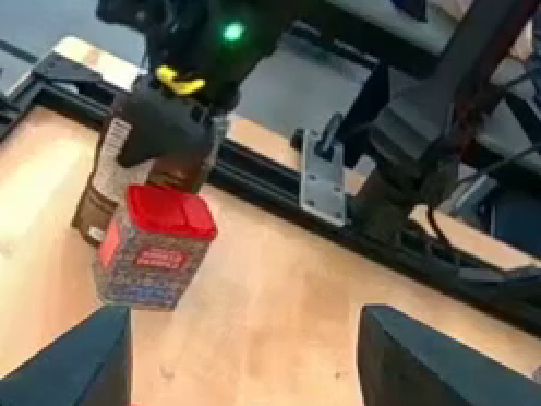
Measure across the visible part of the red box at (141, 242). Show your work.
Real size ≈ 7.0 cm
Edge pixels: (110, 227), (196, 270)
Apparent size = √((196 - 110)² + (270 - 227)²) = 96 px
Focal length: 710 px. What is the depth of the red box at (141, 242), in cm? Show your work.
Depth = focal length × real size / apparent size = 710 × 7.0 / 96 = 51.8 cm
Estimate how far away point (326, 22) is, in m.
0.969
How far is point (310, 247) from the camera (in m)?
0.700
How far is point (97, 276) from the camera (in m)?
0.534
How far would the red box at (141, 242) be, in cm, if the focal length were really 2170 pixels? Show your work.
Depth = focal length × real size / apparent size = 2170 × 7.0 / 96 = 158.2 cm
